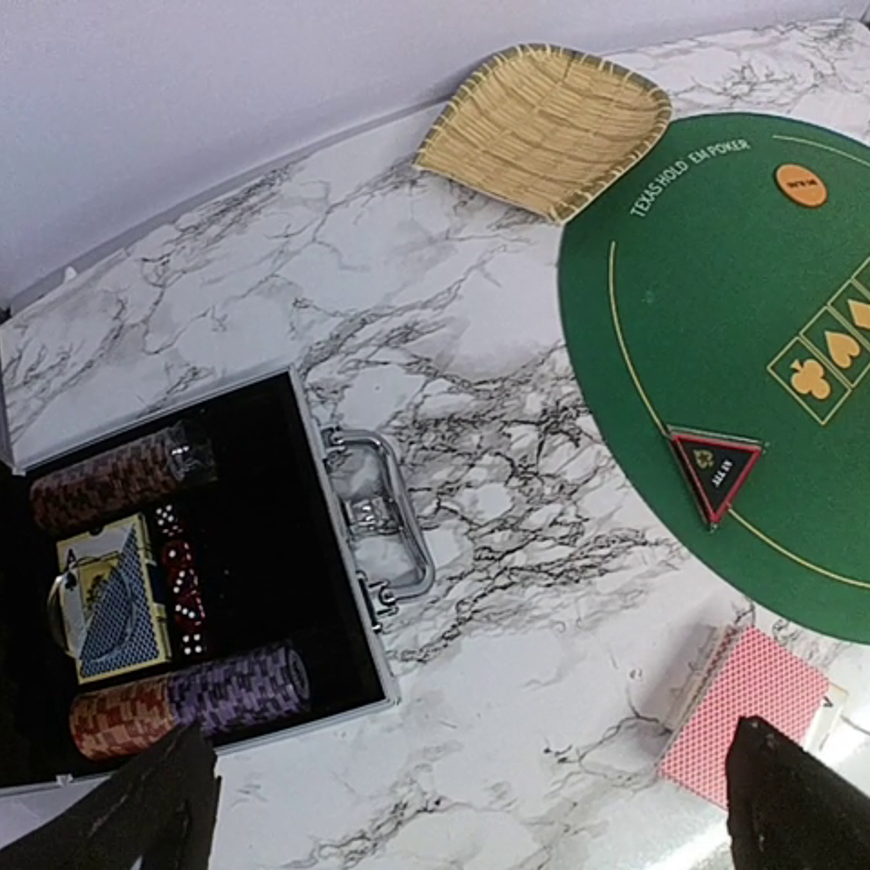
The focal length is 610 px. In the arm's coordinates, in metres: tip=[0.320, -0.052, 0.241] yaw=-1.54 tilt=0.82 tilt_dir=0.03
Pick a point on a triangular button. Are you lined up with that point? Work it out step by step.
Triangular button: at (715, 463)
Where the gripper would land, going straight down: (474, 710)
Error right in the picture: about 0.150 m
Error up in the picture: about 0.137 m
Picture right, in the arm's axes = (cos(yaw), sin(yaw)) = (cos(-1.54), sin(-1.54)) = (0.031, -1.000)
Picture up, in the arm's axes = (-sin(yaw), cos(yaw)) = (1.000, 0.031)
Move = error right * picture right + error up * picture up = 0.150 * (0.031, -1.000) + 0.137 * (1.000, 0.031) = (0.142, -0.146) m
New position = tip + move = (0.320, -0.052) + (0.142, -0.146) = (0.462, -0.198) m
Distance to move = sqrt(0.142^2 + (-0.146)^2) = 0.204 m
Lined up (within 0.02 m)? 0.204 >= 0.02, so no
